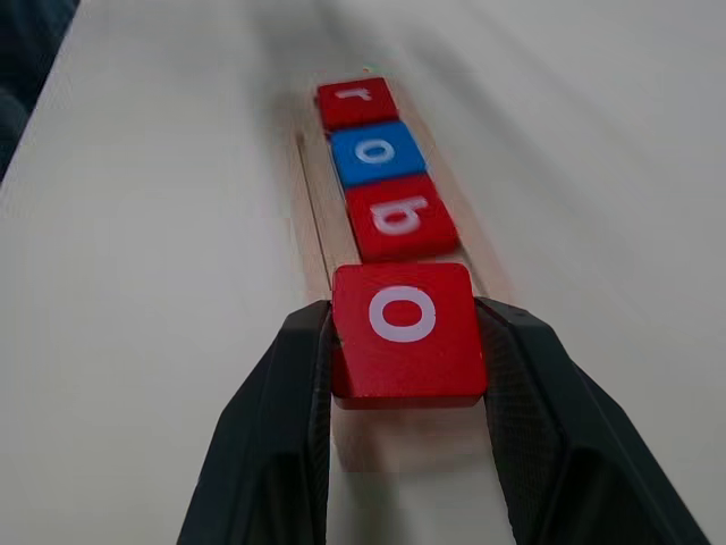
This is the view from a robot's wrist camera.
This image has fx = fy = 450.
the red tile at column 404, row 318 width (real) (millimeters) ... 29
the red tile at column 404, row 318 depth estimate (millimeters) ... 96
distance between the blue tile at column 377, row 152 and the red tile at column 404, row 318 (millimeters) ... 89
